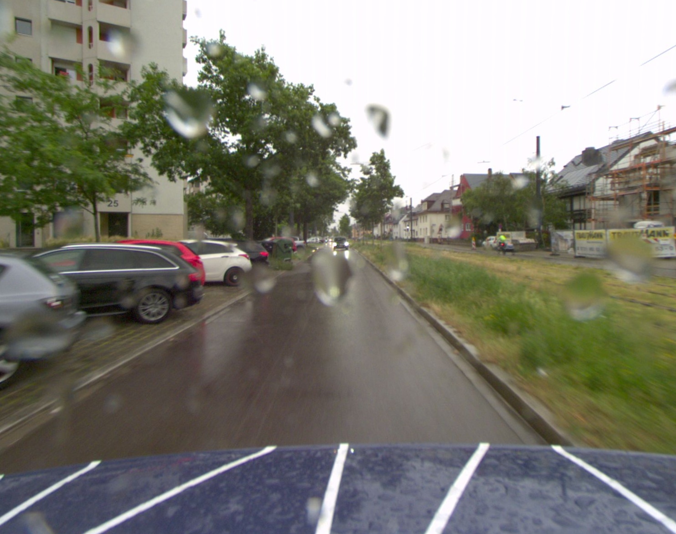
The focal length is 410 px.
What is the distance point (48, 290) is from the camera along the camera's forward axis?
4.80 m

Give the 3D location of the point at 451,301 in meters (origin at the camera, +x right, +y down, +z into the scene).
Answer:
(2.39, 0.70, 8.77)

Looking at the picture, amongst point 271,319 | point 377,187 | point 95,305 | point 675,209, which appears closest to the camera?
point 95,305

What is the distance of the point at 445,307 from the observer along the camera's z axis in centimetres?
853

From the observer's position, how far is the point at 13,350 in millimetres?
4298

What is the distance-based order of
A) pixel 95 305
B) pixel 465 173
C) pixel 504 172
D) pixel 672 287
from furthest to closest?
pixel 465 173 → pixel 504 172 → pixel 672 287 → pixel 95 305

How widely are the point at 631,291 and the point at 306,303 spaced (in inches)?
351

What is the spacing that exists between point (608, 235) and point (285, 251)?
64.3 ft

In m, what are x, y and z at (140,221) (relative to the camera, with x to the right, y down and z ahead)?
(-15.01, -3.50, 31.58)

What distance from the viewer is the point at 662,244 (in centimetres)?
2391

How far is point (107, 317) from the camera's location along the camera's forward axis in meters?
7.12

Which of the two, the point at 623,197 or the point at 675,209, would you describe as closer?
the point at 675,209

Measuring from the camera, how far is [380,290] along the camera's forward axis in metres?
12.3

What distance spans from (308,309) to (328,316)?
41.8 inches

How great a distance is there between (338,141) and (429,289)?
10678mm

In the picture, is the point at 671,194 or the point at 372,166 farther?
the point at 671,194

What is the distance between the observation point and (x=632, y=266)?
852 inches

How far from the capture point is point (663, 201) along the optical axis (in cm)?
3161

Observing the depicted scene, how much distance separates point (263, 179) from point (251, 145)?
64.6 inches

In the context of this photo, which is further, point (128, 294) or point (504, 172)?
point (504, 172)

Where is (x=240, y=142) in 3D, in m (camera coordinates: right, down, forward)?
(-3.98, -5.08, 16.62)

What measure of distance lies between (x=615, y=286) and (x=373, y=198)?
17618 mm

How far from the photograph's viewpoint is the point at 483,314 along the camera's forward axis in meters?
7.53
